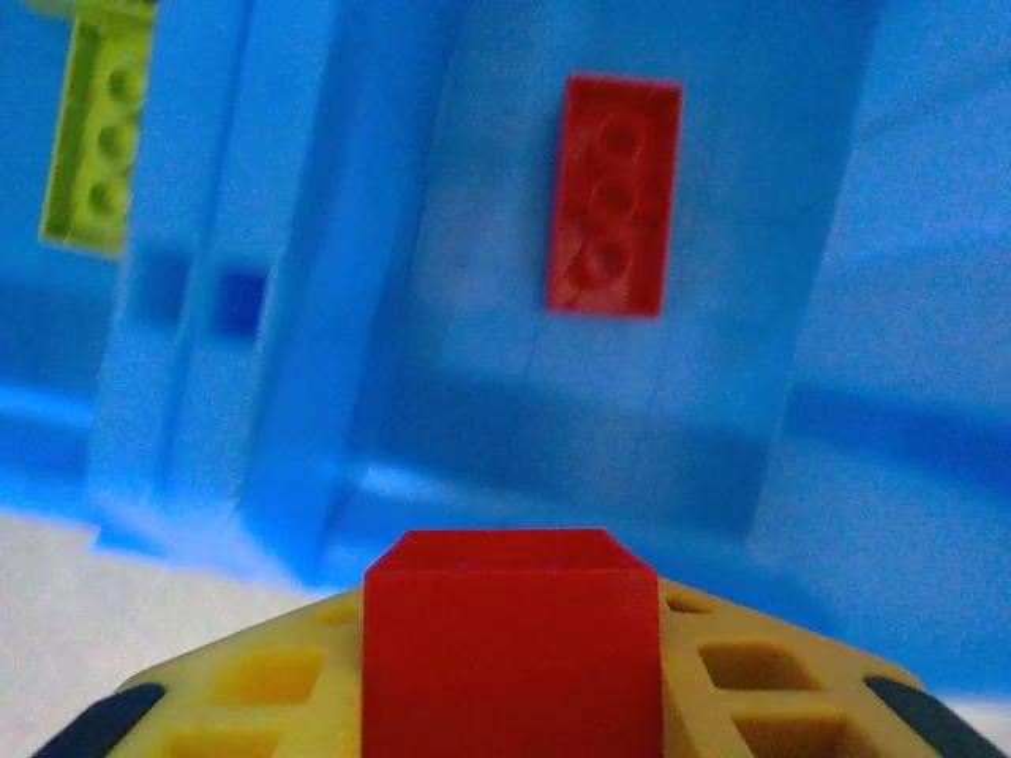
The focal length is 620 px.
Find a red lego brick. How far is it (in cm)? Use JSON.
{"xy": [514, 640], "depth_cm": 6.2}
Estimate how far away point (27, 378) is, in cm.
19.0
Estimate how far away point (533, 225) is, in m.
0.191
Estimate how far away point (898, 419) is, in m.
0.145
